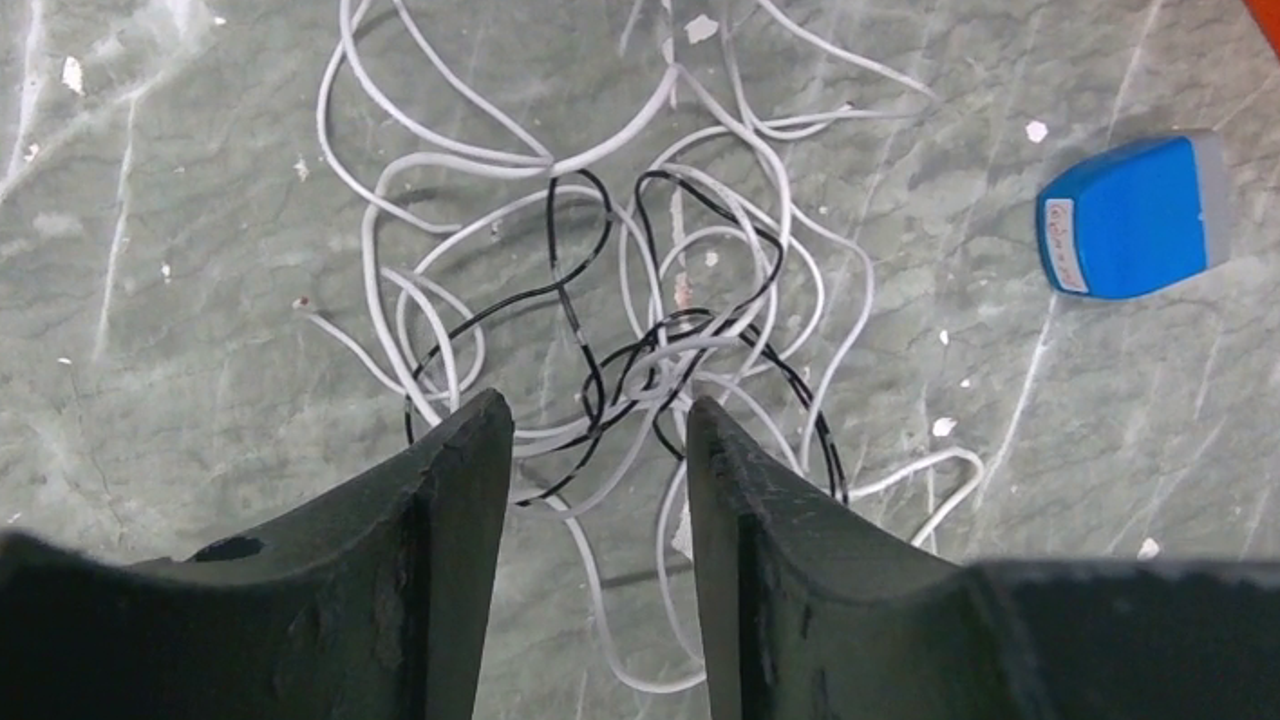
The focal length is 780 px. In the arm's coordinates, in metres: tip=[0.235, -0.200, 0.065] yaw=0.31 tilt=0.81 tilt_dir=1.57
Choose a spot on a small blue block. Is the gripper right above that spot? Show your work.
Small blue block: at (1134, 214)
Where the gripper would land: (539, 353)
Gap right in the picture: about 0.171 m
Gap up in the picture: about 0.038 m
Picture right, in the arm's axes = (cos(yaw), sin(yaw)) = (cos(0.31), sin(0.31)) = (0.952, 0.305)
Picture up, in the arm's axes = (-sin(yaw), cos(yaw)) = (-0.305, 0.952)
Move = gap right * picture right + gap up * picture up = 0.171 * (0.952, 0.305) + 0.038 * (-0.305, 0.952) = (0.151, 0.088) m
Target = tip + move = (0.235, -0.200) + (0.151, 0.088) = (0.386, -0.112) m
Distance to move = sqrt(0.151^2 + 0.088^2) = 0.175 m
Lined up (within 0.02 m)? 0.175 >= 0.02, so no
